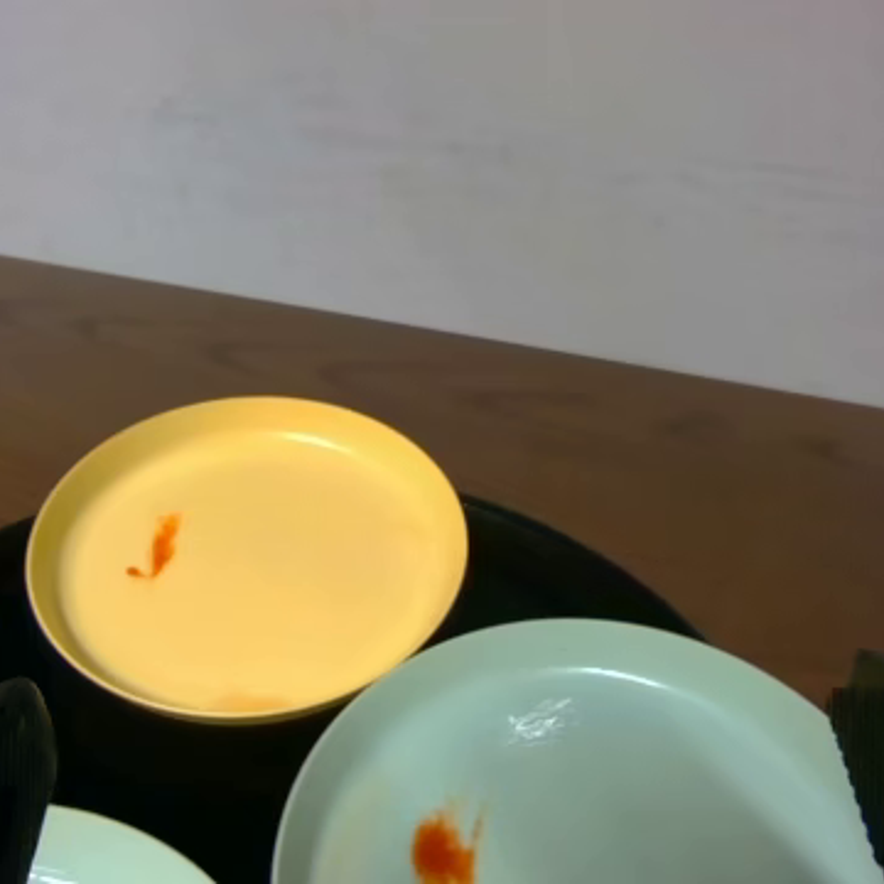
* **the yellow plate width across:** 17.9 centimetres
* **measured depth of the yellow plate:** 35.3 centimetres
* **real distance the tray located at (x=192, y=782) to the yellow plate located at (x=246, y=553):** 10.5 centimetres
